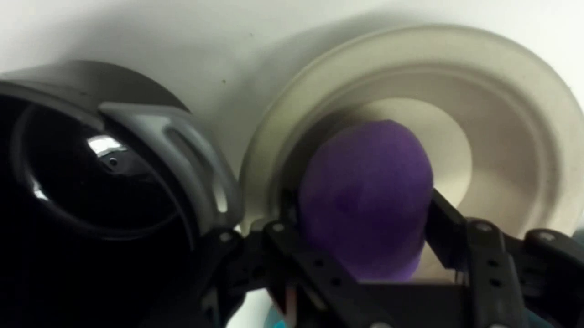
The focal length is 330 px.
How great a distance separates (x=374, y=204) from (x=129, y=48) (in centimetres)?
13.8

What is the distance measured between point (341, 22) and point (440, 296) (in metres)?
0.12

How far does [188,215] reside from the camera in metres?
0.12

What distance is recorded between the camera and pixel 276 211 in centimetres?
16.5

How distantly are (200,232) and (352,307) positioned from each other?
6.9 centimetres

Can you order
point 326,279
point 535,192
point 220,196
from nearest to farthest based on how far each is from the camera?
point 326,279
point 220,196
point 535,192

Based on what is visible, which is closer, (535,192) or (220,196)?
(220,196)

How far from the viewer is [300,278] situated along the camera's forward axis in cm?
9.3

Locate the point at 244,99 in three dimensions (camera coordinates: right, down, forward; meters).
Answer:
(-0.026, -0.035, 0.175)

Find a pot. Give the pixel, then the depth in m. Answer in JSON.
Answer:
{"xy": [91, 182], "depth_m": 0.188}

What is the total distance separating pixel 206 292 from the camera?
0.298 feet

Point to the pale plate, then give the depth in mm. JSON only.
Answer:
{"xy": [506, 132], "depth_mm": 164}

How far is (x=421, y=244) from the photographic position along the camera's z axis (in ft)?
0.48

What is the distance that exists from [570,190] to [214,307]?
17.4cm

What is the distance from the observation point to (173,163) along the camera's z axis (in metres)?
0.12

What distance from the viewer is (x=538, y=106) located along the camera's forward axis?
147 mm

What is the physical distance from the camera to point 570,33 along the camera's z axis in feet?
0.53

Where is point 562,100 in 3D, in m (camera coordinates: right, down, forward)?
(0.117, -0.028, 0.146)

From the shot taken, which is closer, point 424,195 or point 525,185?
point 424,195
